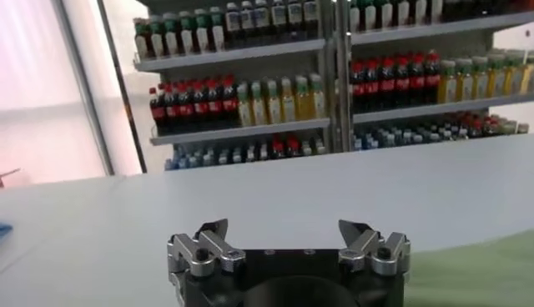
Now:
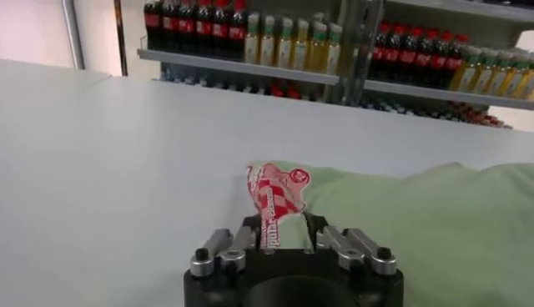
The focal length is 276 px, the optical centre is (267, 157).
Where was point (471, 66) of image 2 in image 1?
[451, 77]
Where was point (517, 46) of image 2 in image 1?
[494, 46]
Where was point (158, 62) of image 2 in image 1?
[169, 145]
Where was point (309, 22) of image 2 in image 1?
[291, 78]
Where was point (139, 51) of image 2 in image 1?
[152, 139]
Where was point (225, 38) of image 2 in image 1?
[221, 111]
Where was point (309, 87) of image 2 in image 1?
[306, 132]
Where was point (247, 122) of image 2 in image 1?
[235, 193]
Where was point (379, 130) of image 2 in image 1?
[351, 171]
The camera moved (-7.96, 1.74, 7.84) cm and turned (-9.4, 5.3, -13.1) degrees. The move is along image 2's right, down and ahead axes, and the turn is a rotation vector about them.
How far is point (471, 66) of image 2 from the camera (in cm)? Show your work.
Same point in image 1: (451, 77)
Lens distortion: small
Corrected for the turn = (451, 77) rotated by (9.4, -5.3, 13.1) degrees = (442, 74)
Shift in x = 442 − 471 = -29 px
Pixels from centre = 442 − 267 = 175 px
Depth = (focal length × move right − pixels from centre × move ahead) / shift = (276 × (-7.96) − 175 × 7.84) / (-29) = (-2196.96 − 1372) / (-29) = -3568.96 / (-29) = 123.1 cm
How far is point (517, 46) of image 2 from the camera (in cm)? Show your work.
Same point in image 1: (494, 46)
Lens distortion: small
Corrected for the turn = (494, 46) rotated by (9.4, -5.3, 13.1) degrees = (490, 54)
Shift in x = 490 − 517 = -27 px
Pixels from centre = 490 − 267 = 223 px
Depth = (focal length × move right − pixels from centre × move ahead) / shift = (276 × (-7.96) − 223 × 7.84) / (-27) = (-2196.96 − 1748.32) / (-27) = -3945.28 / (-27) = 146.1 cm
